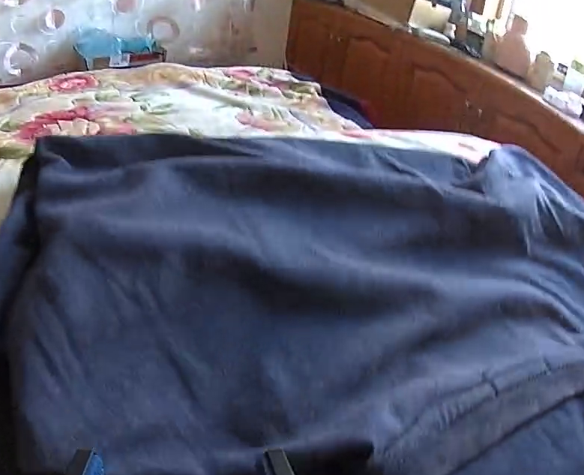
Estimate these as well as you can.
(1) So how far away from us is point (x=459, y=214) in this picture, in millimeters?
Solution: 263
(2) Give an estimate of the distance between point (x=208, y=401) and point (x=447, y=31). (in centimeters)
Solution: 190.1
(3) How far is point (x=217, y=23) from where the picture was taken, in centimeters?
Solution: 193.9
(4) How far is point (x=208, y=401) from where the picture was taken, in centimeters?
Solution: 14.0
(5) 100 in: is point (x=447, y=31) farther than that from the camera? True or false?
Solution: False.
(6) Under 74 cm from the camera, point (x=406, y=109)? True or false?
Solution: False.
